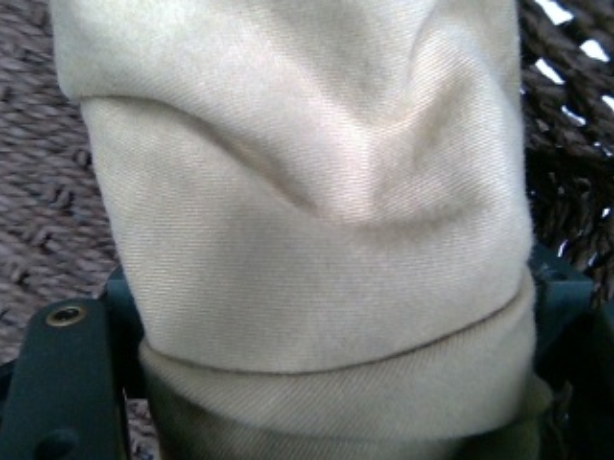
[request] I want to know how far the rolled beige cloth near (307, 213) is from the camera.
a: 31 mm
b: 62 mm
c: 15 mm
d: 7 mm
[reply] b
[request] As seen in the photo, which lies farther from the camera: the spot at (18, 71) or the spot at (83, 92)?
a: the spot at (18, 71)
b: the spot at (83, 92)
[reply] a
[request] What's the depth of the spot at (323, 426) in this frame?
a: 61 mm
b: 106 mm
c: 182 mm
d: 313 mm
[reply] a
